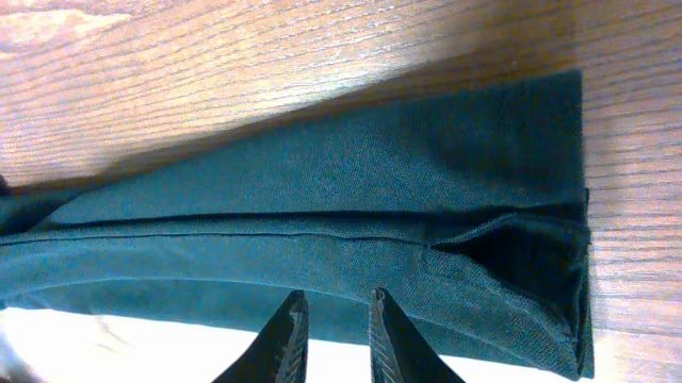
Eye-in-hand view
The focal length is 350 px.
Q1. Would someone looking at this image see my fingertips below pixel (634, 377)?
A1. No.

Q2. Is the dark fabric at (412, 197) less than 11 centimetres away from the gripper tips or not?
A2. Yes.

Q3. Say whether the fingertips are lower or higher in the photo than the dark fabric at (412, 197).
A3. Lower.

